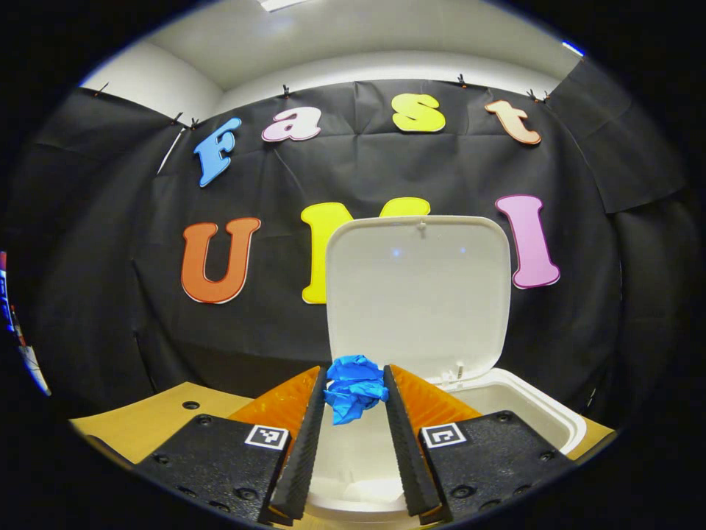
Say which is more distant from the camera: the paper at pixel (352, 388) or the spot at (458, 425). Reply in plain English.
The paper at pixel (352, 388) is farther.
The spot at (206, 147) and the spot at (456, 340): which of them is farther from the lens? Reply in plain English.
I'd go with the spot at (206, 147).
Can you measure the spot at (206, 147) to the paper at pixel (352, 388)? No need to be exact. Reply in plain English.
1044 mm or so.
